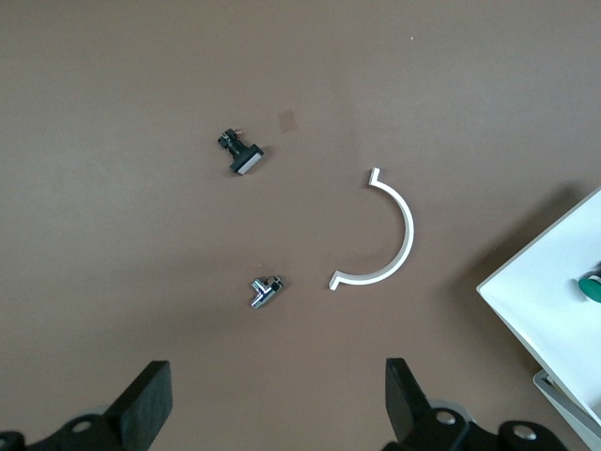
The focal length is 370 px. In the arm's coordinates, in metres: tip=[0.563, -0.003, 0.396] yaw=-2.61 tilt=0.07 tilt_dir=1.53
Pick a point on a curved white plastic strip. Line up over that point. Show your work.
Curved white plastic strip: pixel (341, 277)
Going straight down, the gripper lands at: (306, 232)
Gap right in the picture ≈ 0.052 m
Gap up in the picture ≈ -0.069 m
Picture right, in the arm's axes = (cos(yaw), sin(yaw)) = (cos(-2.61), sin(-2.61)) = (-0.862, -0.507)
Picture up, in the arm's axes = (-sin(yaw), cos(yaw)) = (0.507, -0.862)
Move = gap right × picture right + gap up × picture up = 0.052 × (-0.862, -0.507) + (-0.069) × (0.507, -0.862) = (-0.080, 0.033) m
Goal = tip + move = (0.563, -0.003) + (-0.080, 0.033) = (0.483, 0.030) m
Distance to move = √((-0.080)² + 0.033²) = 0.087 m
Already lined up (within 0.02 m)? 0.087 ≥ 0.02, so no
